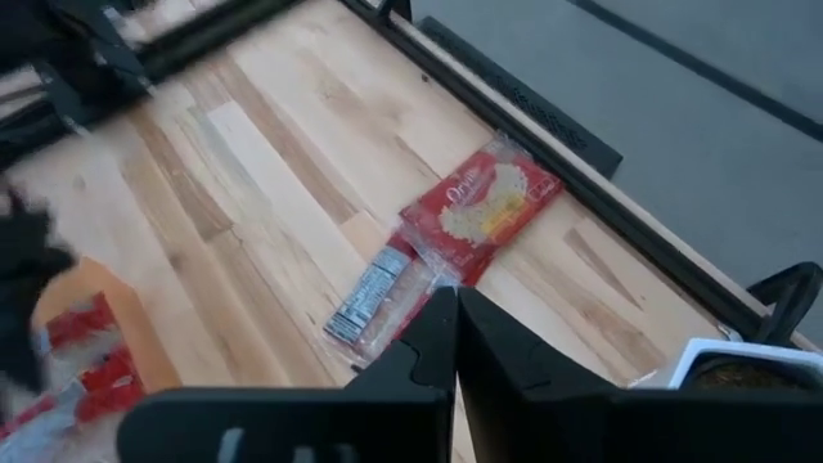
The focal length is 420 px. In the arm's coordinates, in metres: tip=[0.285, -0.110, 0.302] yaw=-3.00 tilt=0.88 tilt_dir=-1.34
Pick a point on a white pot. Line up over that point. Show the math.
White pot: pixel (734, 367)
Going straight down, the gripper lands at: (462, 419)
Gap right in the picture ≈ 0.187 m
Gap up in the picture ≈ 0.021 m
Picture right, in the arm's axes = (cos(yaw), sin(yaw)) = (cos(-3.00), sin(-3.00)) = (-0.990, -0.141)
Picture up, in the arm's axes = (-sin(yaw), cos(yaw)) = (0.141, -0.990)
Move = gap right · picture right + gap up · picture up = 0.187 · (-0.990, -0.141) + 0.021 · (0.141, -0.990) = (-0.182, -0.047) m
Target = tip + move = (0.285, -0.110) + (-0.182, -0.047) = (0.103, -0.157) m
Length of the move = √((-0.182)² + (-0.047)²) = 0.188 m
Lined up to begin with (within 0.02 m)? 0.188 ≥ 0.02, so no
